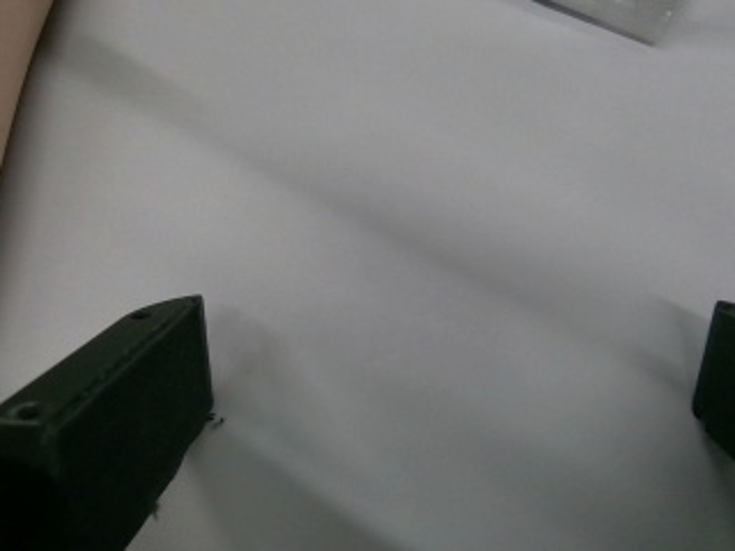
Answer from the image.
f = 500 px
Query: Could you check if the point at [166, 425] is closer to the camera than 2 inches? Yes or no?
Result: No
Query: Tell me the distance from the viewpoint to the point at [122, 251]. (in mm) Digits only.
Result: 121
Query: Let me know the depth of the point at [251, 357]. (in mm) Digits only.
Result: 108
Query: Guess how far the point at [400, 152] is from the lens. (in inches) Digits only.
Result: 5.0
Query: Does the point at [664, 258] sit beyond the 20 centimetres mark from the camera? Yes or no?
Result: No
